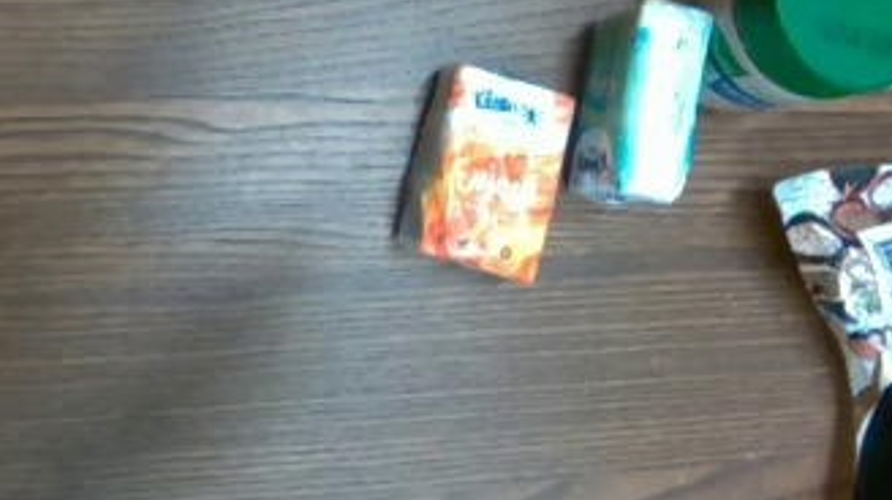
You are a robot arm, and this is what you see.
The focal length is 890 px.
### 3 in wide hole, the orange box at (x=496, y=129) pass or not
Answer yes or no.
yes

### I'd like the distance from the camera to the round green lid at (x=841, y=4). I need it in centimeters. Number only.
30.1

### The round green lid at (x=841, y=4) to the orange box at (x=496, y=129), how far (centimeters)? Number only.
12.5

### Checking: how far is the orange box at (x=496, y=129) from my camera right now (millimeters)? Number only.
337

